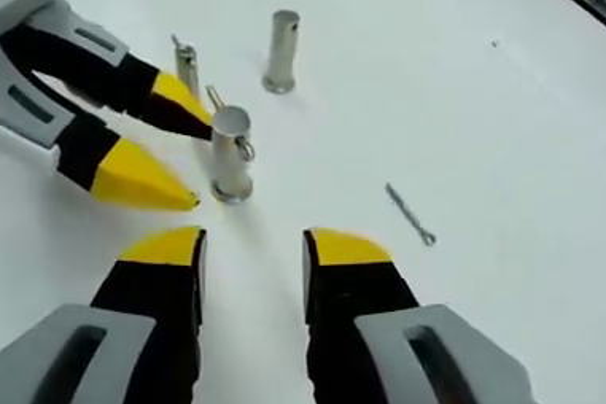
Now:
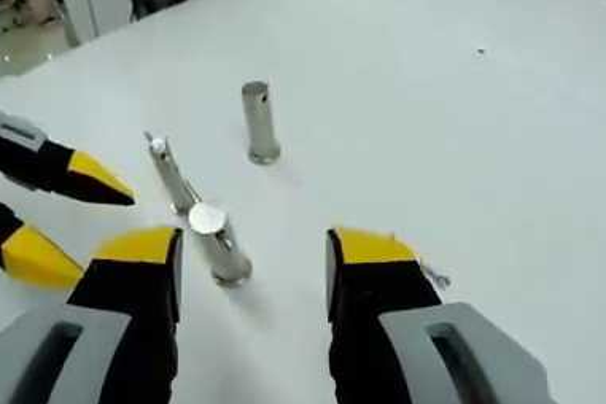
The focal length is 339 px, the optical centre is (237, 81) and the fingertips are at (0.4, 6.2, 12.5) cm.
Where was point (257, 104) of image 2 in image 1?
[286, 31]
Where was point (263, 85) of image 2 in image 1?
[295, 15]
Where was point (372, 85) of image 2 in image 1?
[390, 46]
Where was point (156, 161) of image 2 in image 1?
[182, 63]
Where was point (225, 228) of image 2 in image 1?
[244, 134]
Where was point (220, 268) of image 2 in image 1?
[223, 180]
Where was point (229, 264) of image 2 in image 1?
[233, 179]
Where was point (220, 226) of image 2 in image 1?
[240, 131]
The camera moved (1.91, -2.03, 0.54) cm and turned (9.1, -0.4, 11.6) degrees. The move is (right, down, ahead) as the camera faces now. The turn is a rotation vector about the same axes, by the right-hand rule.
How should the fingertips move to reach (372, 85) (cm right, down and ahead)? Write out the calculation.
Same point in image 1: (390, 46)
Lens distortion: too large to triangulate
Estimated depth ≈ 32.1 cm
Right of the camera ≈ 13.6 cm
Down from the camera ≈ 0.4 cm
Offset = (right, down, depth) - fingertips = (13.6, 0.4, 32.1) - (0.4, 6.2, 12.5) = (13.2, -5.8, 19.6) cm
If I closed now, would that point be between the fingertips? no
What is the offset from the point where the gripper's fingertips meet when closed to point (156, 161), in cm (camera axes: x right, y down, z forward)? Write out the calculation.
Same point in image 1: (182, 63)
Lens distortion: too large to triangulate
Estimated depth ≈ 20.1 cm
Right of the camera ≈ -5.0 cm
Down from the camera ≈ 4.9 cm
Offset = (right, down, depth) - fingertips = (-5.0, 4.9, 20.1) - (0.4, 6.2, 12.5) = (-5.4, -1.3, 7.6) cm
If I closed now, would that point be between the fingertips? no
